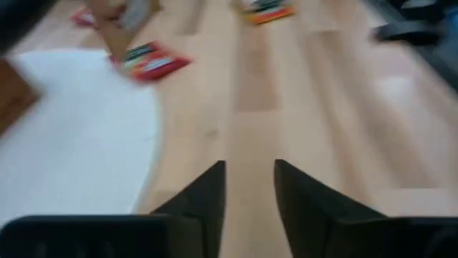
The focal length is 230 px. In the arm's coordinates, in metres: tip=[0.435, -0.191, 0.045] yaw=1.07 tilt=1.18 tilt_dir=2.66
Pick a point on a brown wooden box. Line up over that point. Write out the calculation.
Brown wooden box: pixel (18, 95)
Going straight down, the gripper lands at: (251, 220)
Error right in the image ≈ -0.223 m
Error up in the image ≈ 0.125 m
Image right, in the arm's axes = (cos(yaw), sin(yaw)) = (cos(1.07), sin(1.07)) = (0.480, 0.877)
Image up, in the arm's axes = (-sin(yaw), cos(yaw)) = (-0.877, 0.480)
Move = error right × image right + error up × image up = -0.223 × (0.480, 0.877) + 0.125 × (-0.877, 0.480) = (-0.217, -0.136) m
Target = tip + move = (0.435, -0.191) + (-0.217, -0.136) = (0.218, -0.327) m
Length of the move = √((-0.217)² + (-0.136)²) = 0.256 m
Lined up before the move (within 0.02 m)? 0.256 ≥ 0.02, so no
